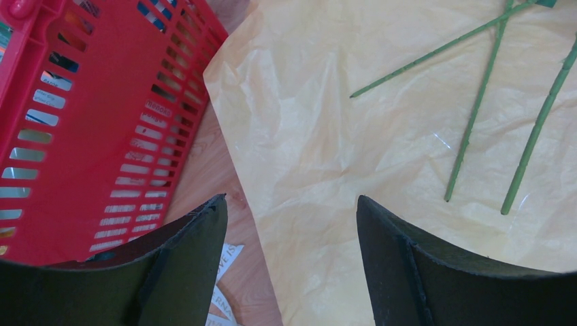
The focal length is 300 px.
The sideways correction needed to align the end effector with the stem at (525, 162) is 8.8 inches to the right.
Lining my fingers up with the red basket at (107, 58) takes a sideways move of 6.5 inches to the left.
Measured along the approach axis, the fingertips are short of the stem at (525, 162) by 3.8 inches.
